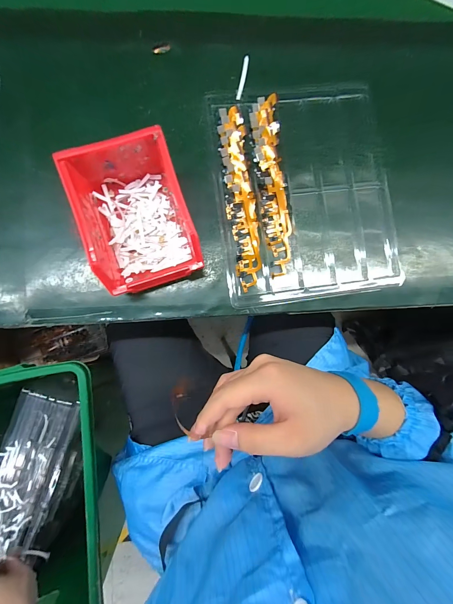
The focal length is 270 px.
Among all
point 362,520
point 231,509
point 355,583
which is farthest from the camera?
point 231,509

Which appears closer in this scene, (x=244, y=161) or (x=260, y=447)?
(x=260, y=447)

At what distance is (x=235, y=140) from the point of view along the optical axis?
0.342 metres

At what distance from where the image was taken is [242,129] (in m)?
0.343

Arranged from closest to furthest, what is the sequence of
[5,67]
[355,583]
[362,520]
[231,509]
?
1. [355,583]
2. [362,520]
3. [231,509]
4. [5,67]

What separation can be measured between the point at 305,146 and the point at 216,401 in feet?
1.090

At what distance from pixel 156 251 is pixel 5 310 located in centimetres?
18.4

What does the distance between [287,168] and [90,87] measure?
266 millimetres

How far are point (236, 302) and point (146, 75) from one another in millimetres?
313

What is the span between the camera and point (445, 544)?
0.556ft

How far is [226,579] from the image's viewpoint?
0.216 metres

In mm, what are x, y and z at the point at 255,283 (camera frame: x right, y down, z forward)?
(35, -23, 335)

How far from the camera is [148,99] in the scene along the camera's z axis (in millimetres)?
348

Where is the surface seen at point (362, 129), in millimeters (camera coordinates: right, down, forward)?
(180, -229, 362)

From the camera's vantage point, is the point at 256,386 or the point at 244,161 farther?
the point at 244,161

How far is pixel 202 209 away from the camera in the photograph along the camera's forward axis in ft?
1.119

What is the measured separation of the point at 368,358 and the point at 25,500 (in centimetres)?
108.6

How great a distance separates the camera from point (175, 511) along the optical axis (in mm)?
368

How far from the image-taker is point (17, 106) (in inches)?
13.02

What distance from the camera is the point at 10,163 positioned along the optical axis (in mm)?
324

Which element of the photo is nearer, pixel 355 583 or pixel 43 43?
pixel 355 583

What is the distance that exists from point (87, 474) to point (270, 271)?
0.432 m

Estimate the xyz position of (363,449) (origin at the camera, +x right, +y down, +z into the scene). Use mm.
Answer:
(141, 151, 281)
